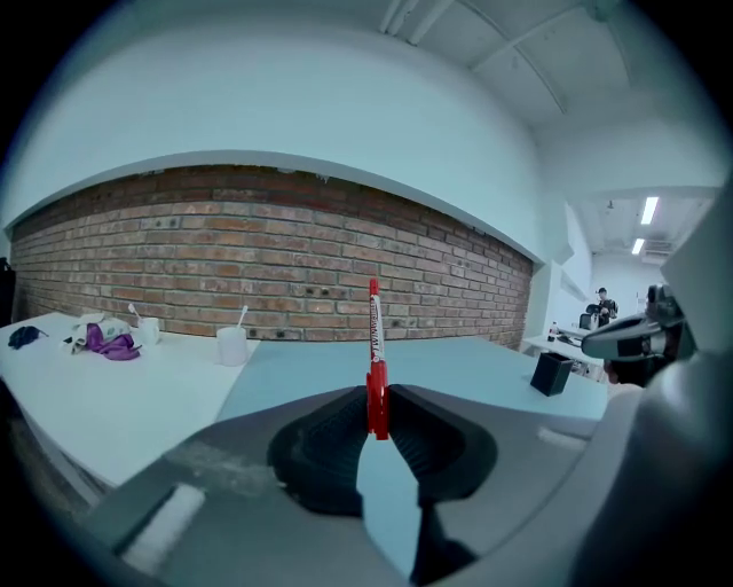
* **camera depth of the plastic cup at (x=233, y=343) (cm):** 38.5
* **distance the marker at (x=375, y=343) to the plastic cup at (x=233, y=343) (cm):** 46.8
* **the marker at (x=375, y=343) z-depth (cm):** 11.2
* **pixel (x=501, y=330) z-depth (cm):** 114.5
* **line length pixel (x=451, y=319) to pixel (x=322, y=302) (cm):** 70.4
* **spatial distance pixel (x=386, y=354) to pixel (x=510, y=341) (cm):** 130.5
